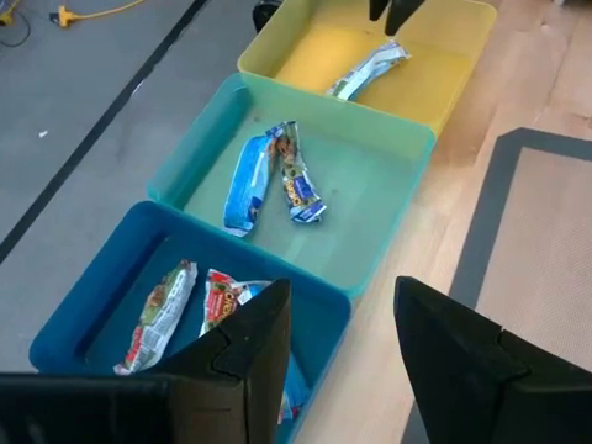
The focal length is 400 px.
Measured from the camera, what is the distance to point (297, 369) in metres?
0.364

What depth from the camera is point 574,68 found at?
469mm

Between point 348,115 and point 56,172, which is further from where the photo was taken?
point 56,172

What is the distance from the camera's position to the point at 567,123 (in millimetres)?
438

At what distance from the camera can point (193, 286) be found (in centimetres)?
42.7

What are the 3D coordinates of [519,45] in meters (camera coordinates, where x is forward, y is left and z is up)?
(0.501, -0.281, 0.222)

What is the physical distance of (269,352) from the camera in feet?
0.241

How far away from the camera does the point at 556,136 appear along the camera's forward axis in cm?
43.4

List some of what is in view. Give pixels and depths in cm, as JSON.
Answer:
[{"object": "teal bin", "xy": [391, 185], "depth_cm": 44.5}, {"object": "yellow bin", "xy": [458, 68], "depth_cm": 49.7}, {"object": "blue bin", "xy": [93, 307], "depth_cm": 41.1}]

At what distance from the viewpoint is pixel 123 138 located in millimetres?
1782

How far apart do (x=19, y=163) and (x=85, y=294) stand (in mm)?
1837

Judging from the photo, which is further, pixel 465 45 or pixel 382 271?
pixel 465 45

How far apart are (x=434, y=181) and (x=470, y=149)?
5.7cm

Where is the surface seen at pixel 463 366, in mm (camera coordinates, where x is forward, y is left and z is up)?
(67, -28, -25)

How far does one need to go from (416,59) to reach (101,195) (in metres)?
1.496

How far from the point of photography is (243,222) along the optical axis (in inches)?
17.23

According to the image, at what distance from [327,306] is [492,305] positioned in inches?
6.04

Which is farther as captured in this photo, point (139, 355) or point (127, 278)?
point (127, 278)
